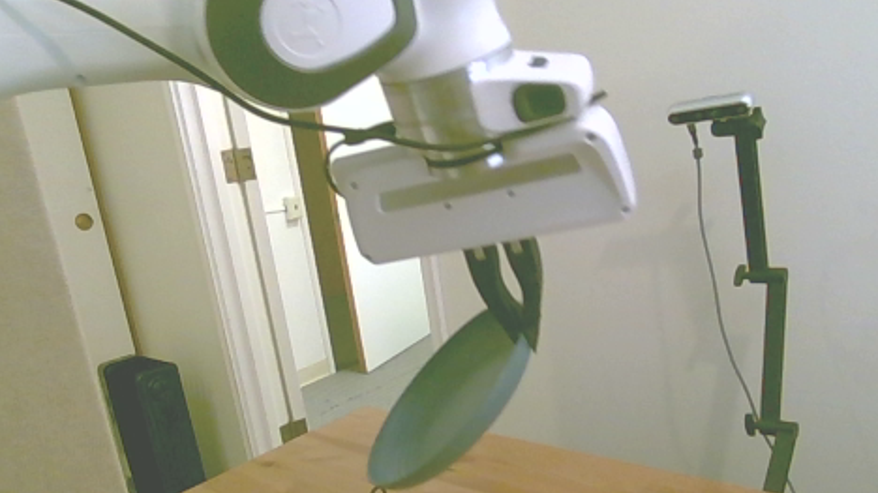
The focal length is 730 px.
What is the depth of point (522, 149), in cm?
46.5
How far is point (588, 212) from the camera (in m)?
0.484
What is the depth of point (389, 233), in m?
0.521
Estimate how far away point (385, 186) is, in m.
0.504
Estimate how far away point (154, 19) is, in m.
0.449
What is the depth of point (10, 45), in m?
0.404
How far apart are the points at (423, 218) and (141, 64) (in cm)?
19.9
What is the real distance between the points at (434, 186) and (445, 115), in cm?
6.7
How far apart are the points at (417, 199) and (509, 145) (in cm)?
7.7
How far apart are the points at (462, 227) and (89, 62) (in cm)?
24.9
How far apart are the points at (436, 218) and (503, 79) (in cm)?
11.2
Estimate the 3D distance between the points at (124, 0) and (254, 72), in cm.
13.0
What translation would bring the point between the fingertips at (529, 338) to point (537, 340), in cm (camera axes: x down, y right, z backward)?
0.1, 0.5, 1.3
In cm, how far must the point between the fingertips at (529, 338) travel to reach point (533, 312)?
3.3
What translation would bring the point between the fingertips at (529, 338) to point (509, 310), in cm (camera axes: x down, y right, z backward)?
-2.1, -1.7, 2.3
